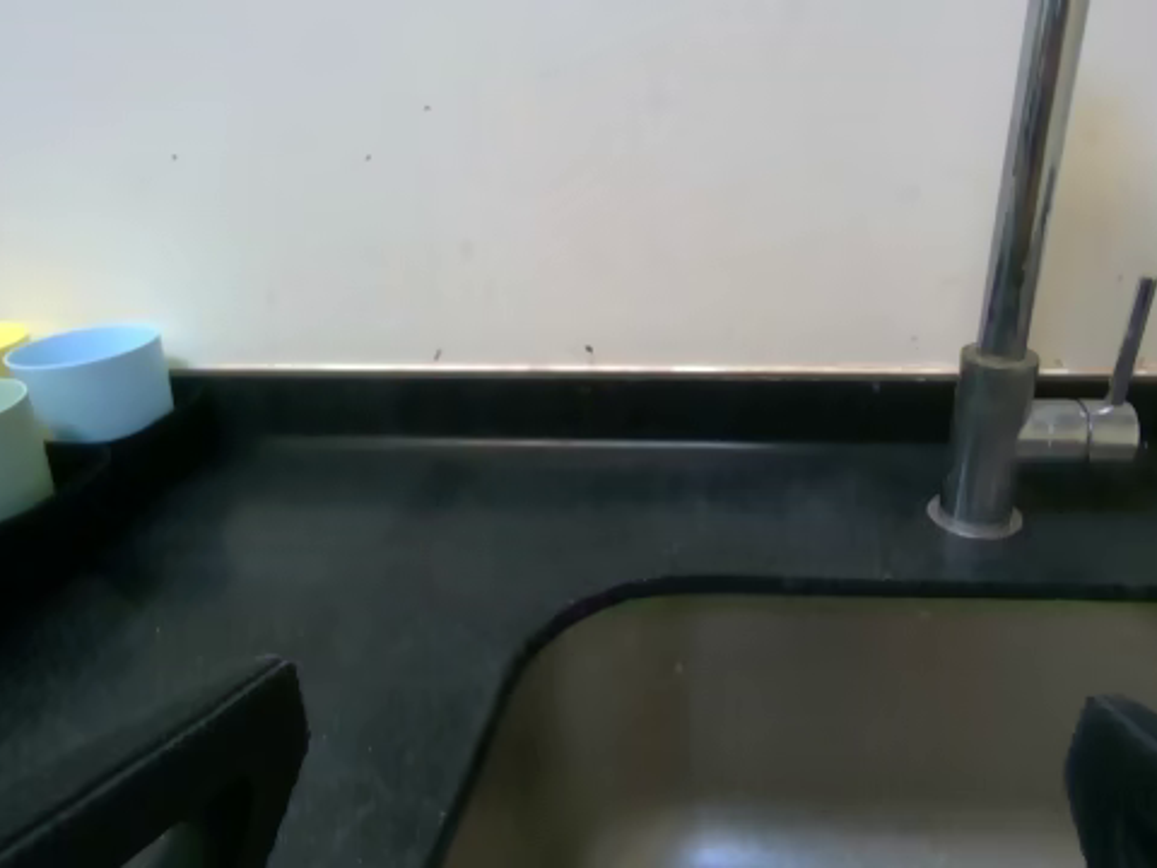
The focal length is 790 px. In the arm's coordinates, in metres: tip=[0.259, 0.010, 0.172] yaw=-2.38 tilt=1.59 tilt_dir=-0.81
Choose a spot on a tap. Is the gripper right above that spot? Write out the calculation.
Tap: at (1015, 266)
Spot straight below the gripper: below the picture
Gap right in the picture ≈ 0.141 m
Gap up in the picture ≈ 0.283 m
Picture right, in the arm's axes = (cos(yaw), sin(yaw)) = (cos(-2.38), sin(-2.38)) = (-0.724, -0.690)
Picture up, in the arm's axes = (-sin(yaw), cos(yaw)) = (0.690, -0.724)
Move = gap right * picture right + gap up * picture up = 0.141 * (-0.724, -0.690) + 0.283 * (0.690, -0.724) = (0.093, -0.302) m
Target = tip + move = (0.259, 0.010) + (0.093, -0.302) = (0.352, -0.292) m
Distance to move = sqrt(0.093^2 + (-0.302)^2) = 0.316 m
Lined up (within 0.02 m)? 0.316 >= 0.02, so no
